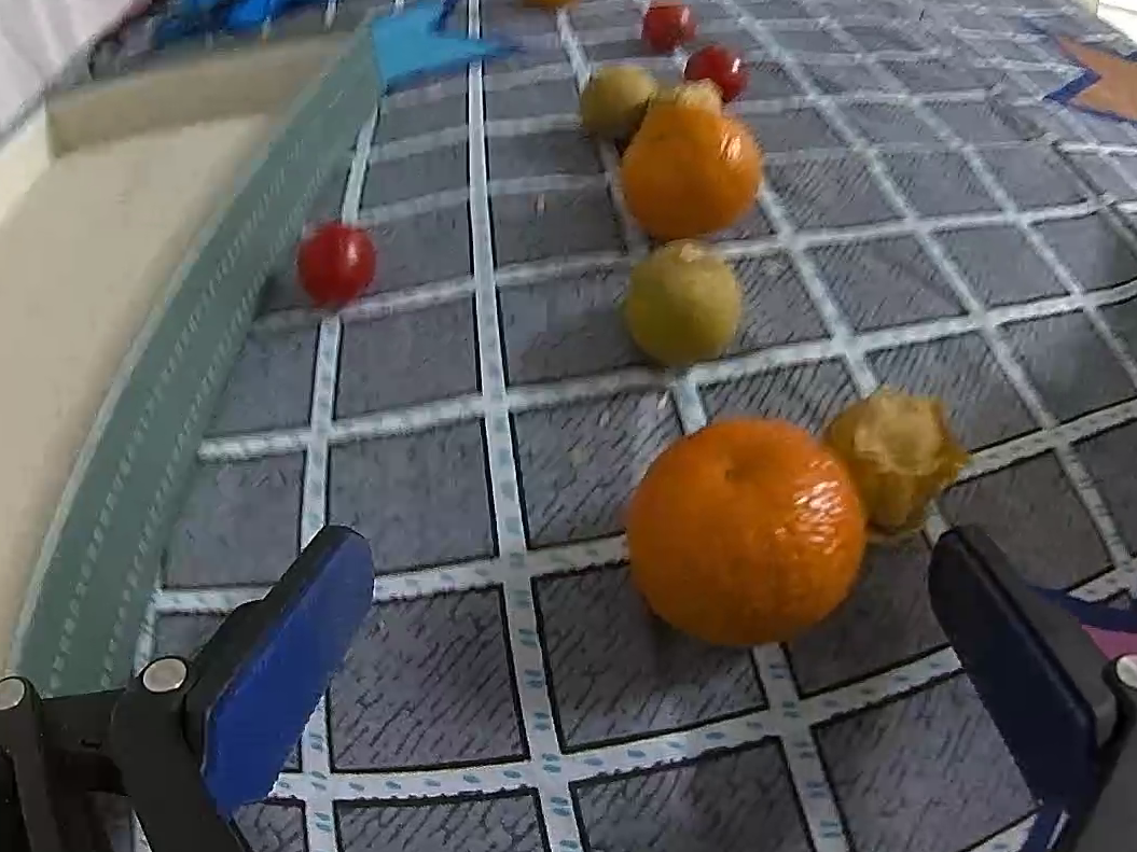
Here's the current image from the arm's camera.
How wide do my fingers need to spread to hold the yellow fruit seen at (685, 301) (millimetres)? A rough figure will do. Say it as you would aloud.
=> twenty-six millimetres
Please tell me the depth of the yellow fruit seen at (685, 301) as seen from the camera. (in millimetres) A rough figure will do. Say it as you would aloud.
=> one hundred thirty-eight millimetres
